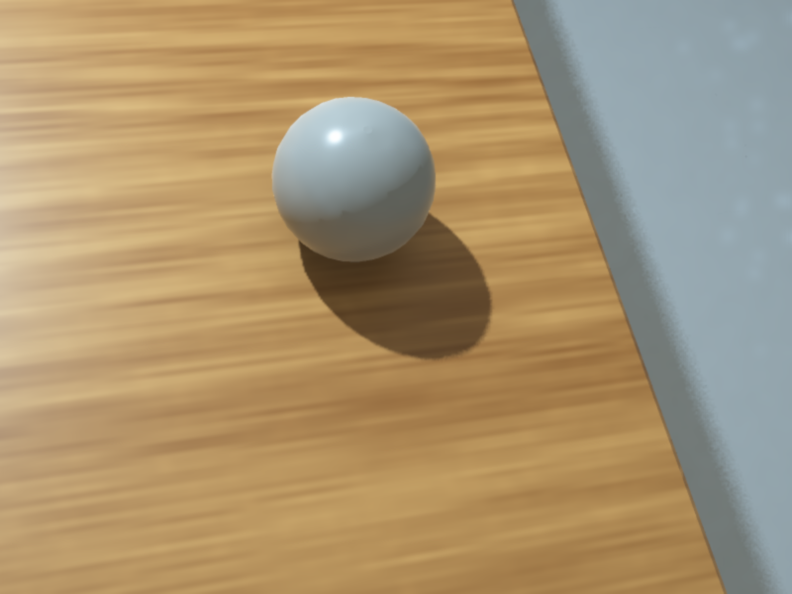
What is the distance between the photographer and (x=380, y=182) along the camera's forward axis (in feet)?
0.928

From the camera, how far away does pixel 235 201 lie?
31.8 centimetres

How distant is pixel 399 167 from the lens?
28.5 cm

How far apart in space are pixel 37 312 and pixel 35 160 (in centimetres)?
4.7

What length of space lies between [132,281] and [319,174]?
59 millimetres

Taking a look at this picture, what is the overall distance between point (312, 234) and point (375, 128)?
31 mm

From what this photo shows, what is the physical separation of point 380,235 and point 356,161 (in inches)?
0.79

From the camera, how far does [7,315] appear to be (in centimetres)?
28.9

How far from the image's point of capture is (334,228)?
287mm

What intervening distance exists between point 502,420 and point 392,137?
78mm

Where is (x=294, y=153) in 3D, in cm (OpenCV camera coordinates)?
(-2.5, -3.6, 28.7)

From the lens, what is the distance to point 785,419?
1096 millimetres

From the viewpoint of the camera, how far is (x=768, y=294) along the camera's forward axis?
1165 mm

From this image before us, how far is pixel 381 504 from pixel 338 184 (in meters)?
0.079

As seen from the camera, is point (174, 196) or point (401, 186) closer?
point (401, 186)

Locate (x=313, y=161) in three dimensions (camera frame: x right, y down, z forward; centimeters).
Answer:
(-2.0, -3.3, 28.3)

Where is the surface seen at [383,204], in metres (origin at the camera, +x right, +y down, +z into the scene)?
(-0.003, -0.023, 0.284)

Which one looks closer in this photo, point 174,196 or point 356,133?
point 356,133

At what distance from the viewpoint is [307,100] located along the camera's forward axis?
0.340m

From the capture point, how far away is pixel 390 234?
0.291 meters
